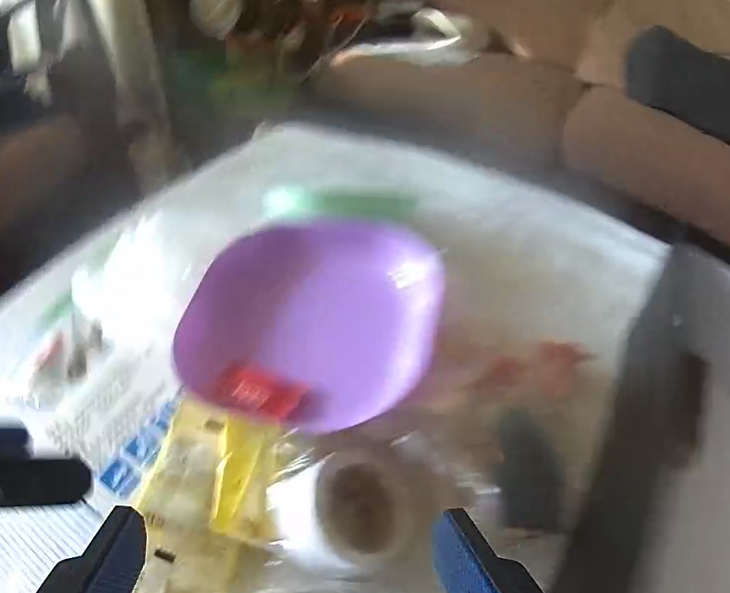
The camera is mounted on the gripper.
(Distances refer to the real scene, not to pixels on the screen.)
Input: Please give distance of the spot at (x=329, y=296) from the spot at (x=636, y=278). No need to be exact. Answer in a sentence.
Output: A string stretched from the spot at (x=329, y=296) to the spot at (x=636, y=278) would measure 0.31 meters.
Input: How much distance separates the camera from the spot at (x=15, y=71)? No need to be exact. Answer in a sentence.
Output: In this image, the depth of the spot at (x=15, y=71) is roughly 0.71 meters.
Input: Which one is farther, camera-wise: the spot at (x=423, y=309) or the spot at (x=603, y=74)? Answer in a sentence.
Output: Between the spot at (x=423, y=309) and the spot at (x=603, y=74), the greater distance from the camera belongs to the spot at (x=603, y=74).
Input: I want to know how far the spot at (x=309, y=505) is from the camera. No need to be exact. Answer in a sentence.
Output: The picture puts the spot at (x=309, y=505) at a depth of 0.18 meters.
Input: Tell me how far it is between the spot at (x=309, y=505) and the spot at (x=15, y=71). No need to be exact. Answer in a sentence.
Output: The real-world distance between the spot at (x=309, y=505) and the spot at (x=15, y=71) is approximately 1.06 meters.
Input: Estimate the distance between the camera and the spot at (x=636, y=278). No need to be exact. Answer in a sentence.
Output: The distance between the camera and the spot at (x=636, y=278) comes out to 0.39 meters.
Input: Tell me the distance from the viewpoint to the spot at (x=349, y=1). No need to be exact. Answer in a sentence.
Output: From the viewpoint of this photo, the spot at (x=349, y=1) is 1.04 meters away.
